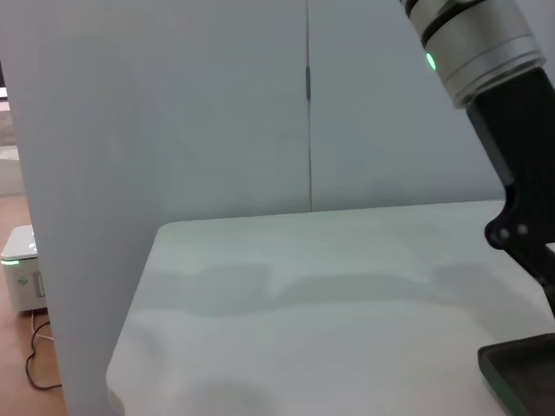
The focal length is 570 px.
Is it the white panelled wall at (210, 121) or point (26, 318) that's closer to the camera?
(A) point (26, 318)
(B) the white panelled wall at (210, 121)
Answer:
B
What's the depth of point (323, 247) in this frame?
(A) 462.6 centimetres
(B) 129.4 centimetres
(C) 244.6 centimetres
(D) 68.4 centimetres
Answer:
D
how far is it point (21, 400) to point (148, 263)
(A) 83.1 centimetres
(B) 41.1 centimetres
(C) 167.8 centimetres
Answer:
C
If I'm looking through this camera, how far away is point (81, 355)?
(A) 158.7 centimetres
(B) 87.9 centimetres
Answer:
B
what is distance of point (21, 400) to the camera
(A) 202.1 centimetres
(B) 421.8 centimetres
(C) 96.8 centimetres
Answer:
A
